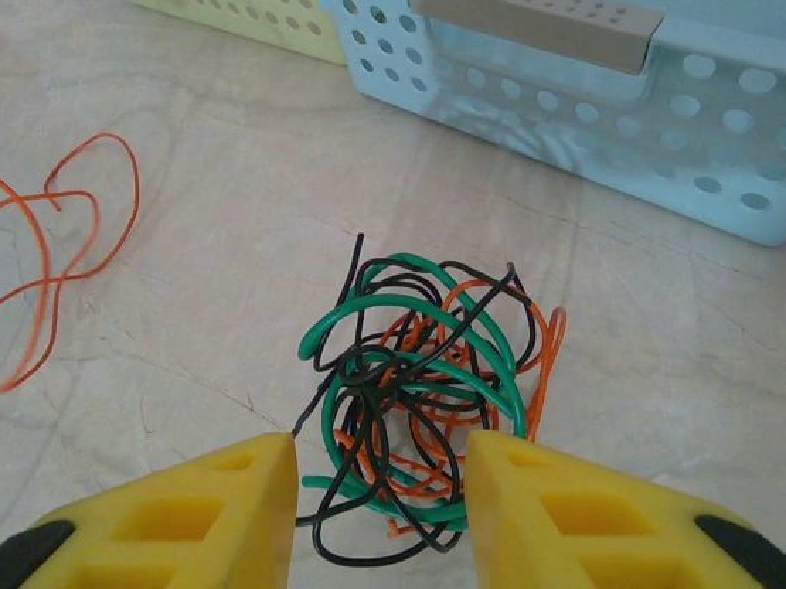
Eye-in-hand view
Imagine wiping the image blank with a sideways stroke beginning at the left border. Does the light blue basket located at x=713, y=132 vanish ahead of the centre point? No
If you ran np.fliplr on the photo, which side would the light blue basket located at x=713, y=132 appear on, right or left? Left
